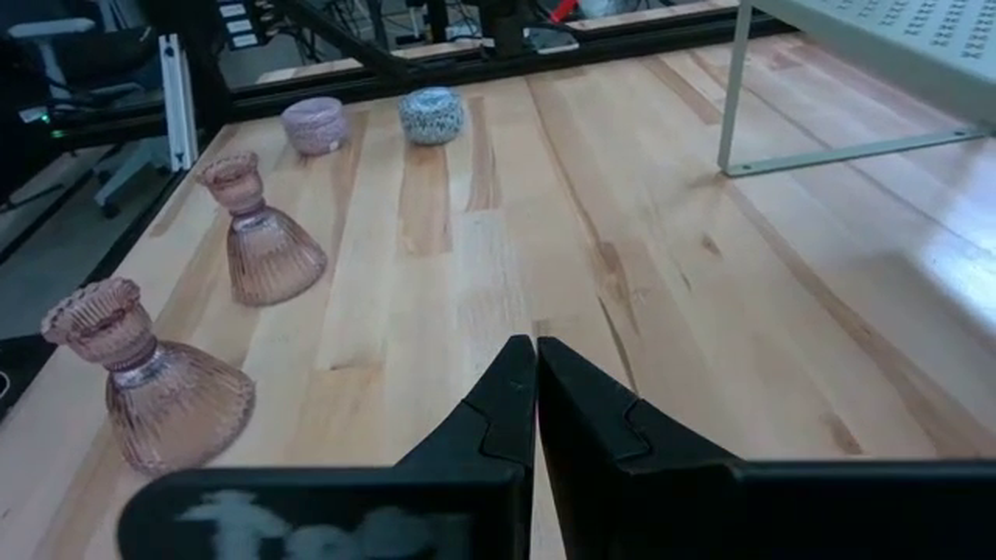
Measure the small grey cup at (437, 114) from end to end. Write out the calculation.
True span ≈ 6.2 cm
Opposite edges: (400, 122), (463, 110)
Apparent span = √((463 - 400)² + (122 - 110)²) = 64 px
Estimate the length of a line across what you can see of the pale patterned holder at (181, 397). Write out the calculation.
True span ≈ 10.1 cm
Opposite edges: (98, 284), (212, 456)
Apparent span = √((212 - 98)² + (456 - 284)²) = 206 px
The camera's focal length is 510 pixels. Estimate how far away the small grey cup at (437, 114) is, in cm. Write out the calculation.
Depth = focal length × true span / apparent span = 510 × 6.2 / 64 = 49.4 cm
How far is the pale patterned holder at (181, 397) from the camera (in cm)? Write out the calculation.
Depth = focal length × true span / apparent span = 510 × 10.1 / 206 = 25.0 cm
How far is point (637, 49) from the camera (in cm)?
61.0
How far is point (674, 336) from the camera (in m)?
0.28
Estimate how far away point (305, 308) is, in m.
0.34
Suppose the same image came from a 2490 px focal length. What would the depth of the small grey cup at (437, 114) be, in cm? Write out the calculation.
Depth = focal length × true span / apparent span = 2490 × 6.2 / 64 = 241.2 cm
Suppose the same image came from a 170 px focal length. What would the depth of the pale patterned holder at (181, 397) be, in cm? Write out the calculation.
Depth = focal length × true span / apparent span = 170 × 10.1 / 206 = 8.3 cm
